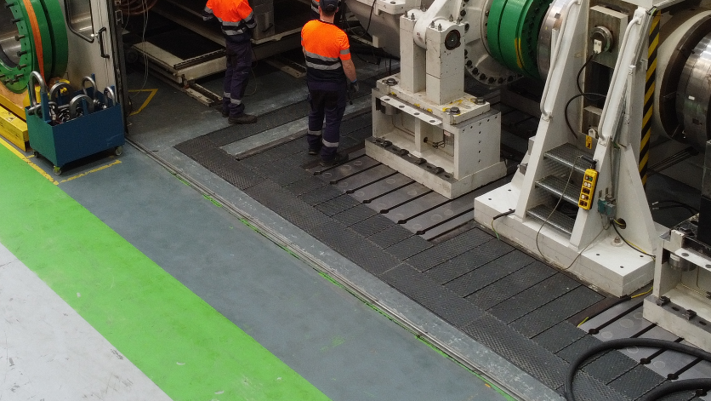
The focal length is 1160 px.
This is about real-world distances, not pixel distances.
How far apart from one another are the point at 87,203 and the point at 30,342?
5.79ft

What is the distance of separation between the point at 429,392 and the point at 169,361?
61.7 inches

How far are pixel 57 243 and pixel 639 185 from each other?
403cm

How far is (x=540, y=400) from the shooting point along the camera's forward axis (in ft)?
21.7

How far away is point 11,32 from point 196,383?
5097 millimetres

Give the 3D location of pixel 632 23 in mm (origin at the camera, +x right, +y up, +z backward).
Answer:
(1674, 1069, -6946)

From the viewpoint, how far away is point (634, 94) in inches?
280

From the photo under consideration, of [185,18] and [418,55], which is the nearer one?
[418,55]

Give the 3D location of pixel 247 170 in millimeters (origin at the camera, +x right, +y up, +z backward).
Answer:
(-847, 238, -9120)

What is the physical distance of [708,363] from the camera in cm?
689

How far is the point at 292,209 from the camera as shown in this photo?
8.54 metres

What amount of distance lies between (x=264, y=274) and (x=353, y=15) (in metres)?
2.60

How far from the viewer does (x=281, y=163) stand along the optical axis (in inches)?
363

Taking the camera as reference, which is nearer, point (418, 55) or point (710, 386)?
point (710, 386)

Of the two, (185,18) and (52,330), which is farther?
(185,18)

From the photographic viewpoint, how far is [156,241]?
27.1ft

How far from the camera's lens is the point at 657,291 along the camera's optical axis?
7.15 meters

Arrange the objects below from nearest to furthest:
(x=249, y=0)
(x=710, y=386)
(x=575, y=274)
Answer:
(x=710, y=386)
(x=575, y=274)
(x=249, y=0)

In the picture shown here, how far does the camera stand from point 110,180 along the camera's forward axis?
906 centimetres

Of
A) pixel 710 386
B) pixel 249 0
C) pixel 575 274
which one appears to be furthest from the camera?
pixel 249 0

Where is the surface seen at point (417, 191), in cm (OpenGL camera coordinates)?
(47, 7, -878)

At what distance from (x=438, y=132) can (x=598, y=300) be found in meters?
1.97

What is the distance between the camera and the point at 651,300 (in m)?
7.18
